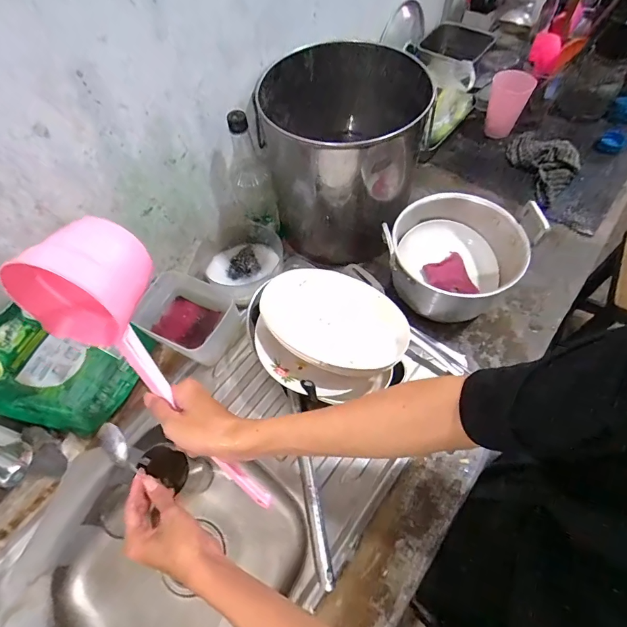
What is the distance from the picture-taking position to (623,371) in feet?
4.714

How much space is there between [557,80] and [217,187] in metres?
0.781

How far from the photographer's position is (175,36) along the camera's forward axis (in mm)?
479

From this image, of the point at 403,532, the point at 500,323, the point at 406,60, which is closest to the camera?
the point at 403,532

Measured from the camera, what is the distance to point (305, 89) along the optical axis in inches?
28.46

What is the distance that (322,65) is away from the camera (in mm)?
675

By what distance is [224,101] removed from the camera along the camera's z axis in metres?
0.593

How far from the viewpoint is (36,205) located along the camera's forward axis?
45.7 centimetres

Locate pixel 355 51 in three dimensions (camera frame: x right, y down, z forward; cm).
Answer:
(6.9, -43.7, 63.1)

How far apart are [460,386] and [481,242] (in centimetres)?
41.2

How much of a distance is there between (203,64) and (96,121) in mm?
176

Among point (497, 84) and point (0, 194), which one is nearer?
point (0, 194)

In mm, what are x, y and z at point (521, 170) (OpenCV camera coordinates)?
(453, -310, 823)

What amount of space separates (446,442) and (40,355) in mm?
549

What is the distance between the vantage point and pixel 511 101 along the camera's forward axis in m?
0.820

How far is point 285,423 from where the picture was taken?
38.8cm

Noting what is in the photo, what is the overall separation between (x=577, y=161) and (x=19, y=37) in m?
0.949

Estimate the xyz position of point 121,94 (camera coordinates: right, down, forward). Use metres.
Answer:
(-0.234, -0.266, 0.462)

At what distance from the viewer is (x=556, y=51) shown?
0.781 meters

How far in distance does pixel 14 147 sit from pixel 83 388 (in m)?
0.344

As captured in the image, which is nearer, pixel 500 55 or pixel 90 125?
pixel 90 125

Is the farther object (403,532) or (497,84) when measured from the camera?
(497,84)

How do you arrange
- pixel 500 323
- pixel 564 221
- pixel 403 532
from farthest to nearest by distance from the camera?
pixel 564 221 → pixel 500 323 → pixel 403 532
